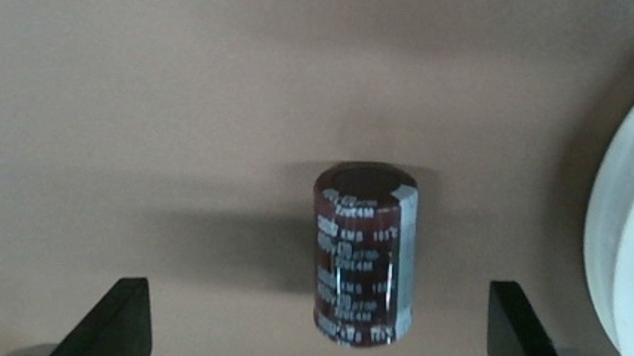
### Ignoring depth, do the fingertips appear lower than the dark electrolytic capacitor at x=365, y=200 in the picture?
Yes.

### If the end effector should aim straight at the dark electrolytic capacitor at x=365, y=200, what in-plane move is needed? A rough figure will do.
The move is 13 mm to the right and 34 mm up.

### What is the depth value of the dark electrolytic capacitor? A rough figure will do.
I'd say 155 mm.

